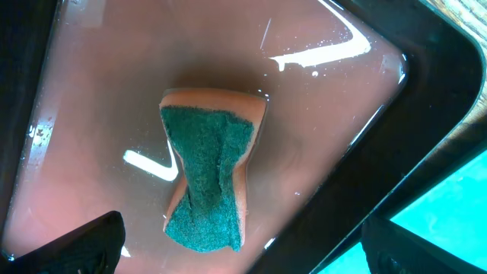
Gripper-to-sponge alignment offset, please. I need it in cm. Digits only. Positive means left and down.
1.4, -3.0
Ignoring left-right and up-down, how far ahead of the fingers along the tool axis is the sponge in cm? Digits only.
3.7
